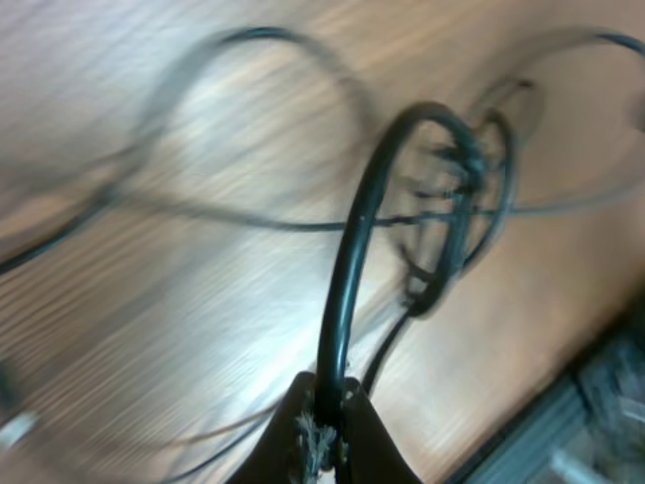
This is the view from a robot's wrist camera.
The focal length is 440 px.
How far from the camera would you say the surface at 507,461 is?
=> Roughly 38.2 centimetres.
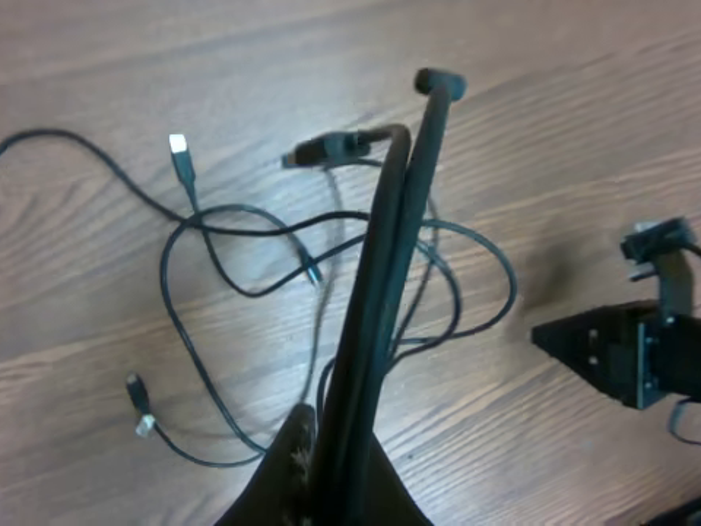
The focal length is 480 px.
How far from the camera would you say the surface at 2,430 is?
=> Roughly 36.6 centimetres.
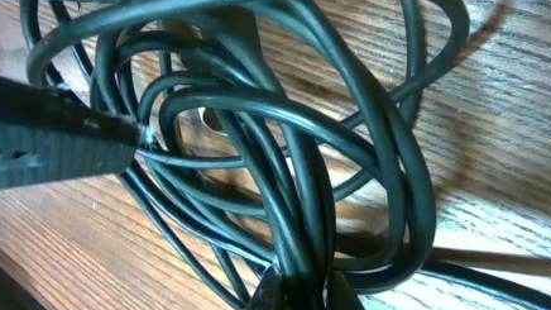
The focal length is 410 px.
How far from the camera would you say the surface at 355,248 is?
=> Roughly 13.5 centimetres.
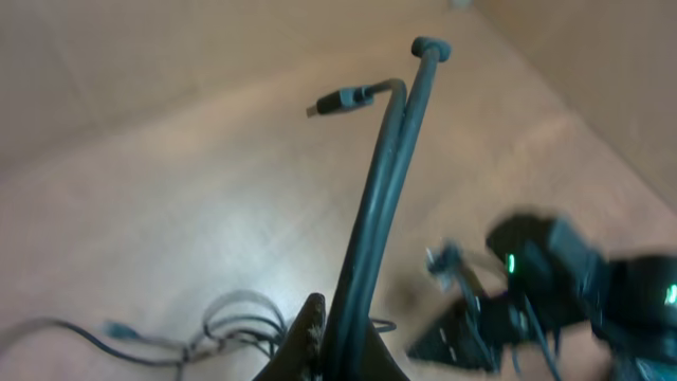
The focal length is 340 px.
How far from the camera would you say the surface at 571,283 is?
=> Roughly 29.1 centimetres.
